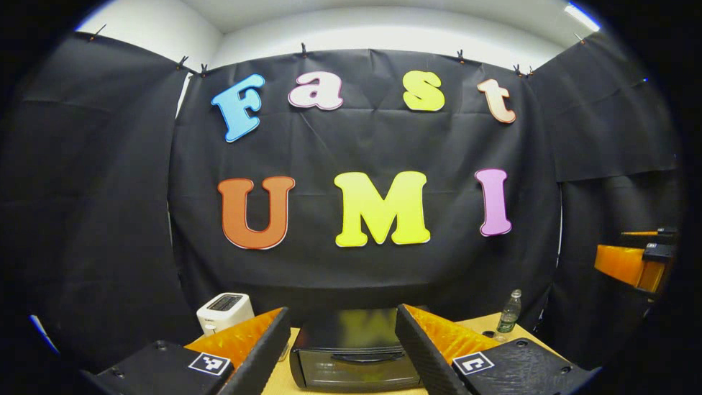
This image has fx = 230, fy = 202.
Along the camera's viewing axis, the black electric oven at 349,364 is 0.317 m out.
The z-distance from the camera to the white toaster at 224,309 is 0.516 m.
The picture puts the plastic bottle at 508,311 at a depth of 0.446 m.
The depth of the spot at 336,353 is 0.326 m.
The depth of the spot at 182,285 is 0.707 m.
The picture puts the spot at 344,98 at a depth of 0.833 m.
